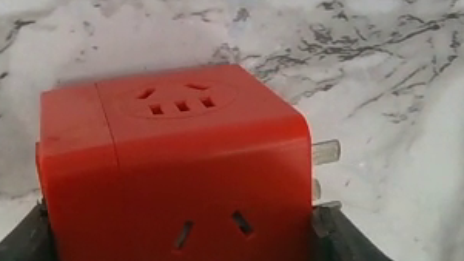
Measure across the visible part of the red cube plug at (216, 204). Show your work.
Physical span ≈ 5.5 cm
Opposite edges: (57, 239), (312, 184)
Apparent span = √((312 - 57)² + (239 - 184)²) = 261 px
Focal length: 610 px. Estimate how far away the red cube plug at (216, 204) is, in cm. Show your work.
Depth = focal length · physical span / apparent span = 610 · 5.5 / 261 = 12.9 cm
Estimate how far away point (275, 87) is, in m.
0.19
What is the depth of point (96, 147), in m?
0.12
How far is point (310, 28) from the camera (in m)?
0.19
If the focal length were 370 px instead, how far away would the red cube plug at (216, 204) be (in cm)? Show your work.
Depth = focal length · physical span / apparent span = 370 · 5.5 / 261 = 7.8 cm
